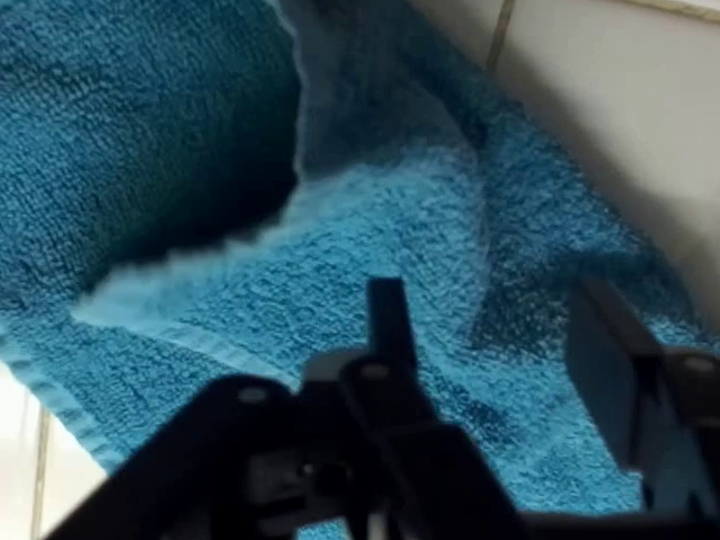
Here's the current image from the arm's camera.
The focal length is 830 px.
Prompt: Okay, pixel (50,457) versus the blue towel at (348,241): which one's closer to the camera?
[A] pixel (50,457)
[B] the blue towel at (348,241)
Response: [B] the blue towel at (348,241)

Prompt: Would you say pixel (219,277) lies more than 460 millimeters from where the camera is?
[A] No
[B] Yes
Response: [A] No

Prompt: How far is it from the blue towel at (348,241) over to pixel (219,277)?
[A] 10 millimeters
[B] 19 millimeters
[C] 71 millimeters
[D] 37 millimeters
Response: [D] 37 millimeters

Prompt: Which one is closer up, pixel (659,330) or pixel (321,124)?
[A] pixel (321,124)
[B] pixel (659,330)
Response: [A] pixel (321,124)

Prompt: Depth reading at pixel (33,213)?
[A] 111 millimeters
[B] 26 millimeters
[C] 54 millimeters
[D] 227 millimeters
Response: [D] 227 millimeters

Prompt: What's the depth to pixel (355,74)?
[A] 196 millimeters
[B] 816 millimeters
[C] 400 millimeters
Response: [A] 196 millimeters

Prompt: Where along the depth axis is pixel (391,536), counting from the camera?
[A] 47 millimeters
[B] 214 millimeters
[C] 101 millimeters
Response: [C] 101 millimeters

